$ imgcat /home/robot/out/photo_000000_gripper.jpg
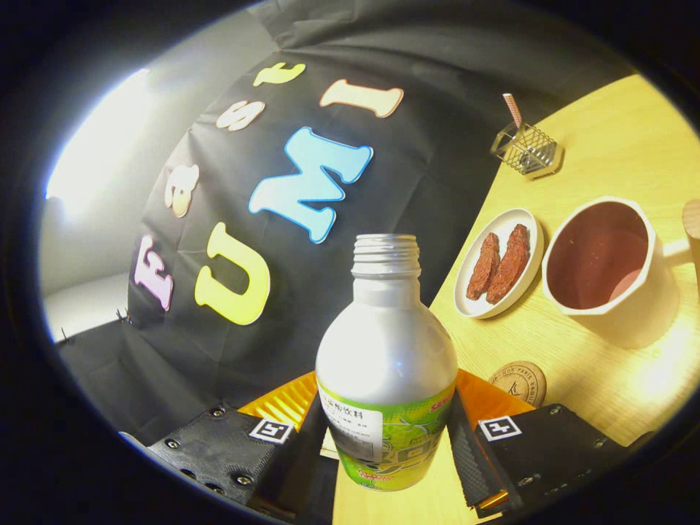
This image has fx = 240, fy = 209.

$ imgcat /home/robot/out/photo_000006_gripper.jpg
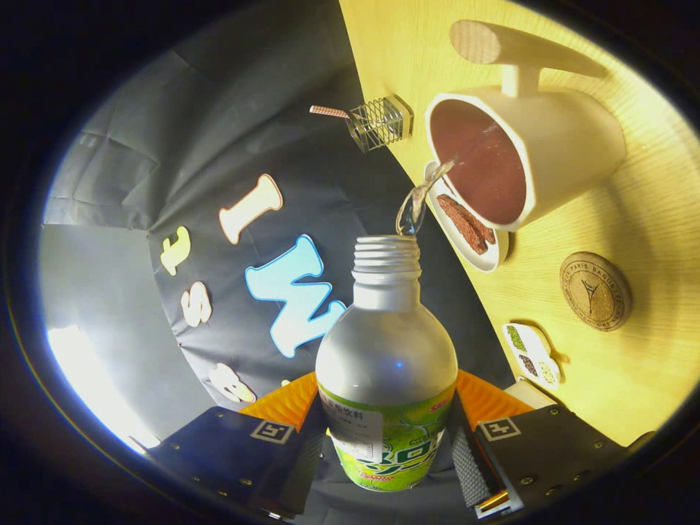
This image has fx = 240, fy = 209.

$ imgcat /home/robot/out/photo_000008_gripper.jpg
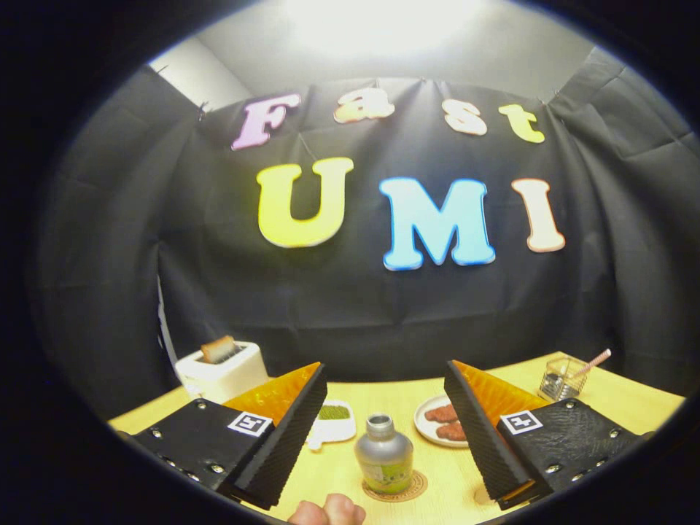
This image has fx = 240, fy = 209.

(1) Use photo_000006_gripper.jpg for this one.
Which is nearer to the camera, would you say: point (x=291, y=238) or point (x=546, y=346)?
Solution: point (x=546, y=346)
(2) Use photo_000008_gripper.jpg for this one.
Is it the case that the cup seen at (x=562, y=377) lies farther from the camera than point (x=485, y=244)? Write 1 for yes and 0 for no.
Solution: 0
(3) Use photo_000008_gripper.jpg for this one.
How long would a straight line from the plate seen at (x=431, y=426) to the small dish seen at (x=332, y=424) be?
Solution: 0.178 metres
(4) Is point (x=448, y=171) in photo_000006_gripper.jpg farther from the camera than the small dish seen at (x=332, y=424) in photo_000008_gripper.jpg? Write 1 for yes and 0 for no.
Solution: 0
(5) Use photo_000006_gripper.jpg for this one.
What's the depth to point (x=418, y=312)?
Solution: 0.093 metres
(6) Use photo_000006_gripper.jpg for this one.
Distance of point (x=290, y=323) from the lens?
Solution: 0.680 metres
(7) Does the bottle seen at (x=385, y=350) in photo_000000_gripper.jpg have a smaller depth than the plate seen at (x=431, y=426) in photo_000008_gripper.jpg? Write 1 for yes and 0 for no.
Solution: 1
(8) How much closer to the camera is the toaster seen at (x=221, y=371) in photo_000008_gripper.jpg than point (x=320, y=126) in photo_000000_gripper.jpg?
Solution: 0.293 metres
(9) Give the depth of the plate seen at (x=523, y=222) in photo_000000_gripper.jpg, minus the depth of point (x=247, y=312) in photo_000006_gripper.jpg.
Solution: -0.427 metres
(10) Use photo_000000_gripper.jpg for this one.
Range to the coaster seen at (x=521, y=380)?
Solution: 0.150 metres
